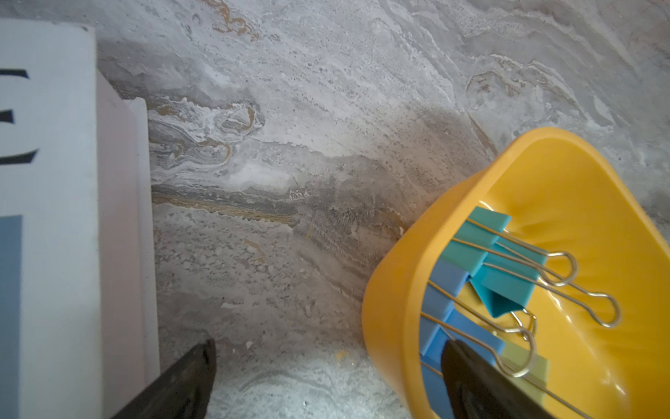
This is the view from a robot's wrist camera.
the LOEWE magazine seen at (x=57, y=180) z distance from camera - 8 cm
foreground pick, the blue clips seen at (x=441, y=288) vs the spot at (x=323, y=86) - The blue clips seen at (x=441, y=288)
sensor-to-spot at (x=306, y=38) distance - 16 cm
the spot at (x=519, y=110) depth estimate - 22 cm
